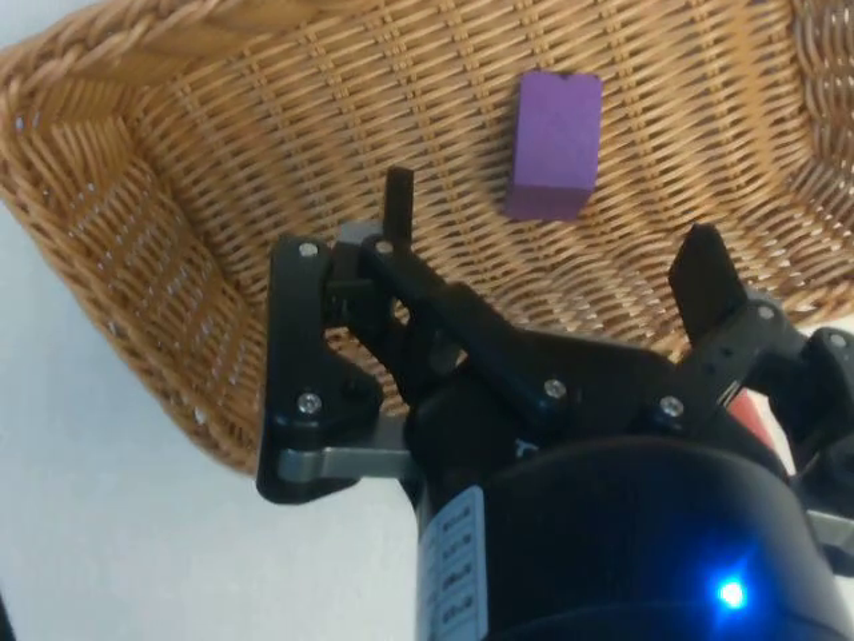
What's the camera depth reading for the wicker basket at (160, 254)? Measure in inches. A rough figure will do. 13
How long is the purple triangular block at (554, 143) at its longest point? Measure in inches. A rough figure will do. 2
